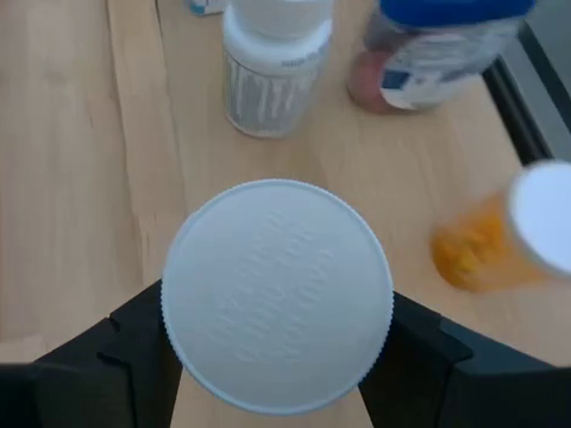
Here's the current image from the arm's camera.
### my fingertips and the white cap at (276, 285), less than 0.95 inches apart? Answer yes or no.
no

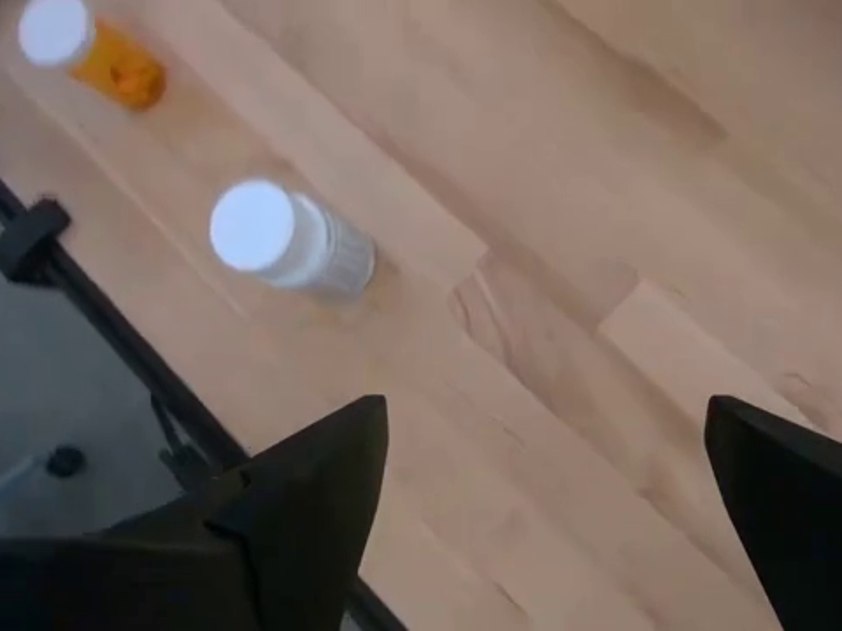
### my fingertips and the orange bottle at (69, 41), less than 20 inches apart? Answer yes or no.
yes

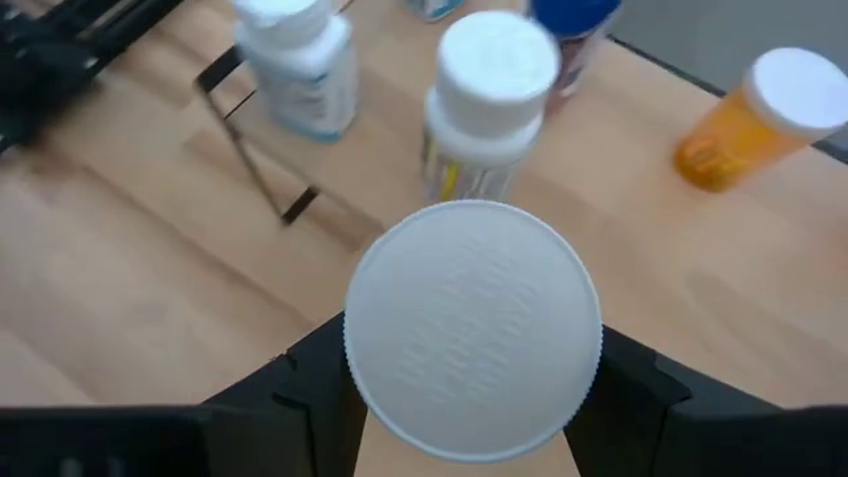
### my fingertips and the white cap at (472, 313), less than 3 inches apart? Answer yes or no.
yes

